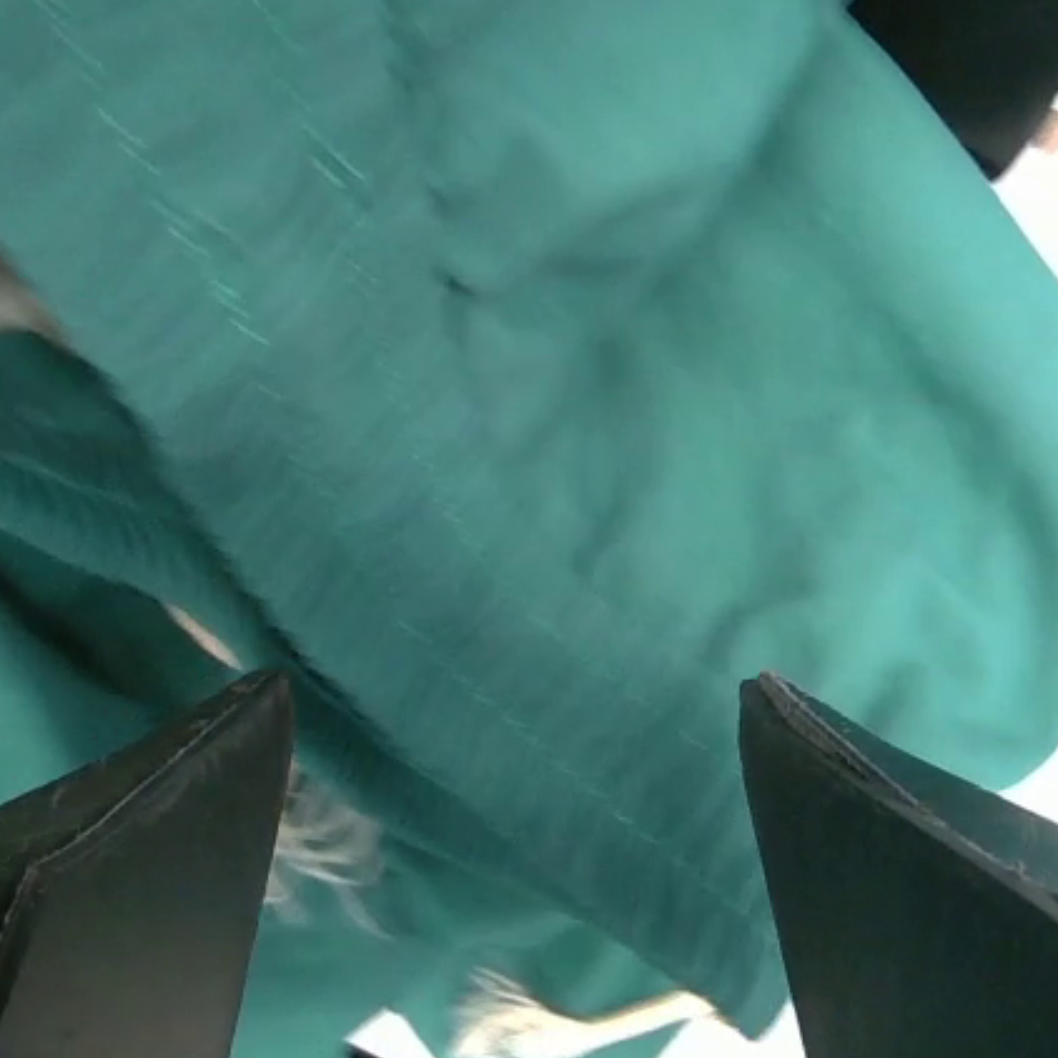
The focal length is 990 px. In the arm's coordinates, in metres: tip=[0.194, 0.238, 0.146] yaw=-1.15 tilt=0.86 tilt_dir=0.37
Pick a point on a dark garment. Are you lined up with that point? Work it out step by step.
Dark garment: pixel (968, 51)
Spot straight below the gripper: (485, 628)
Error right in the image ≈ 0.102 m
Error up in the image ≈ 0.130 m
Image right, in the arm's axes = (cos(yaw), sin(yaw)) = (cos(-1.15), sin(-1.15)) = (0.408, -0.913)
Image up, in the arm's axes = (-sin(yaw), cos(yaw)) = (0.913, 0.408)
Move = error right × image right + error up × image up = 0.102 × (0.408, -0.913) + 0.130 × (0.913, 0.408) = (0.160, -0.040) m
Target = tip + move = (0.194, 0.238) + (0.160, -0.040) = (0.354, 0.198) m
Length of the move = √(0.160² + (-0.040)²) = 0.165 m
Lined up (within 0.02 m)? 0.165 ≥ 0.02, so no
